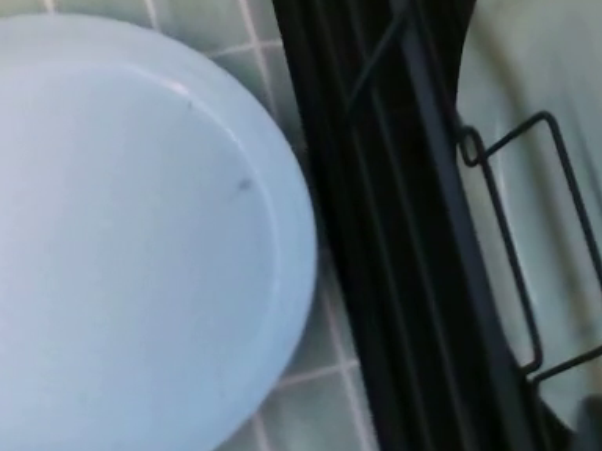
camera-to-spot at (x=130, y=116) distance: 406 mm
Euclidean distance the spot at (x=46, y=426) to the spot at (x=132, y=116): 131 mm
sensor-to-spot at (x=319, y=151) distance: 420 mm
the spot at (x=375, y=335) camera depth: 393 mm
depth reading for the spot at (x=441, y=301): 384 mm
